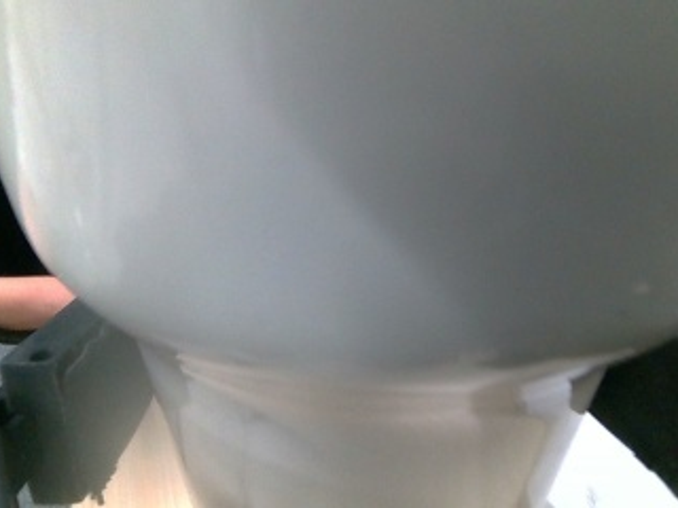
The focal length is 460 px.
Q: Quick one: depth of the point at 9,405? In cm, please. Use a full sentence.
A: The point at 9,405 lies at roughly 6.2 cm from the camera.
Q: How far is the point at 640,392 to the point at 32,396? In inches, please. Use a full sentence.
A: The distance from the point at 640,392 to the point at 32,396 is 3.6 in.
